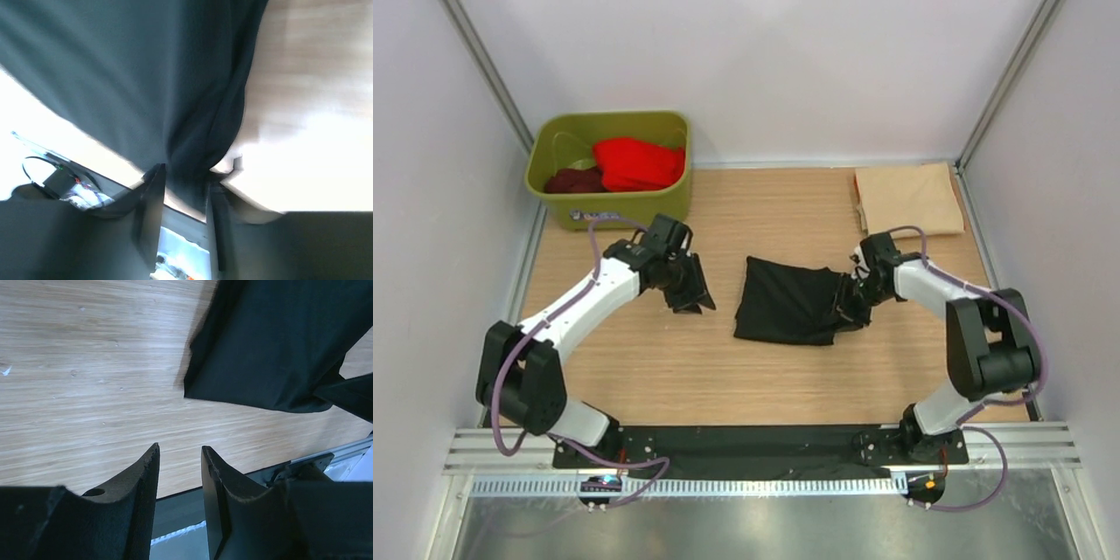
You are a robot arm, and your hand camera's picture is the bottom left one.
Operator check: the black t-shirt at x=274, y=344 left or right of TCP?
Right
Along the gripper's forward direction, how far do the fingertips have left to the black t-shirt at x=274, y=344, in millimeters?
164 mm
